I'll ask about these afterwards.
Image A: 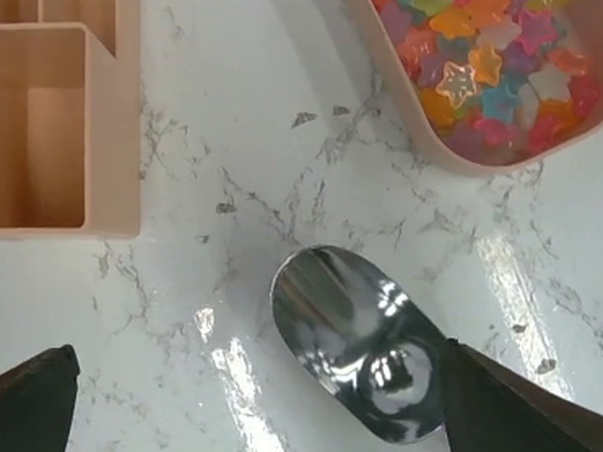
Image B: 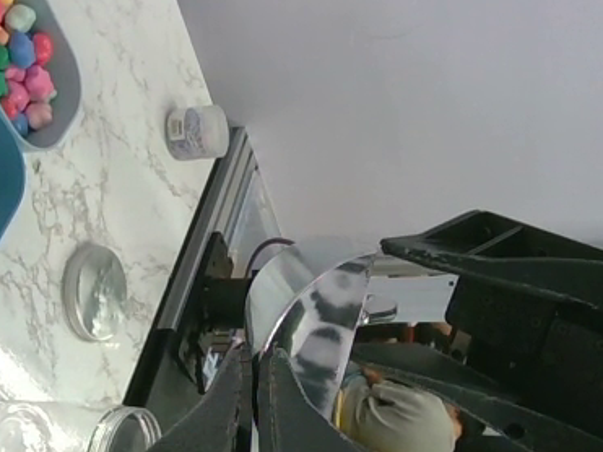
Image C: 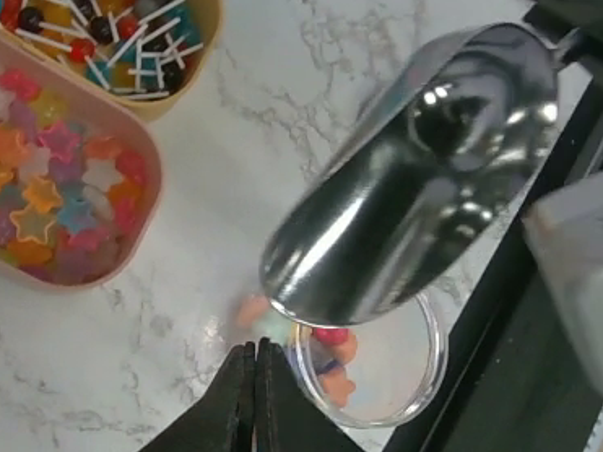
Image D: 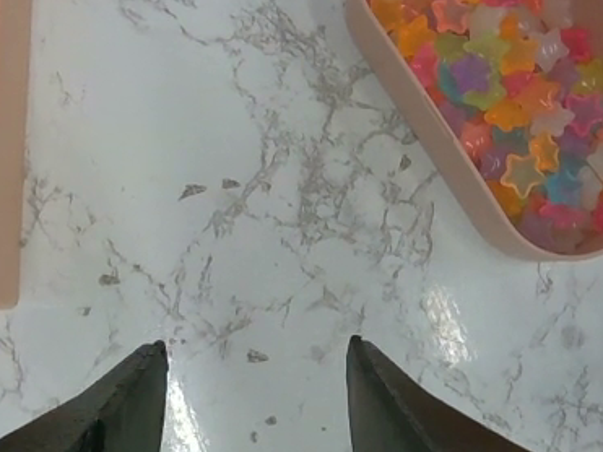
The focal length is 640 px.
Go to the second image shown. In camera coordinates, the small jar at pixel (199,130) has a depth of 711mm.
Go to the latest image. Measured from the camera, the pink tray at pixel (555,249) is 323mm away.
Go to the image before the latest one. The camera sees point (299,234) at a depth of 189mm.
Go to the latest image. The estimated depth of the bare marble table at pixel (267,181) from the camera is 335mm.
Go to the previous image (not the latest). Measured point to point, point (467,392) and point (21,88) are 349mm apart.
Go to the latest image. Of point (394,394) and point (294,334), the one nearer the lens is point (394,394).
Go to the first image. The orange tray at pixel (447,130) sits 326mm from the camera.
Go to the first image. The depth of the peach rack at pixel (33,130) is 339mm.
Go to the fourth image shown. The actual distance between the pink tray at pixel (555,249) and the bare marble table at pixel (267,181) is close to 148mm.
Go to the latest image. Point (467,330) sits 335mm from the camera.
